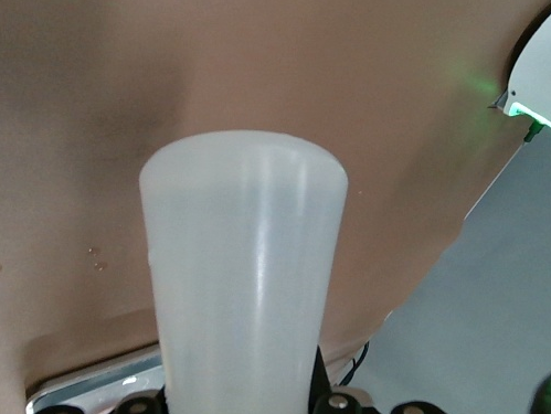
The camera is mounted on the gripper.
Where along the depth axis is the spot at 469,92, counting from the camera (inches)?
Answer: 20.5 in.
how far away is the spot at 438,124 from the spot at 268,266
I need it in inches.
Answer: 18.7 in.
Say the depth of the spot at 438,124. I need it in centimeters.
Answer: 53.4 cm.
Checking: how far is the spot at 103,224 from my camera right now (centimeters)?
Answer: 35.7 cm.
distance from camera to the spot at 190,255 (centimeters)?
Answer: 12.1 cm.
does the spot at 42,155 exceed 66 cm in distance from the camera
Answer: No.
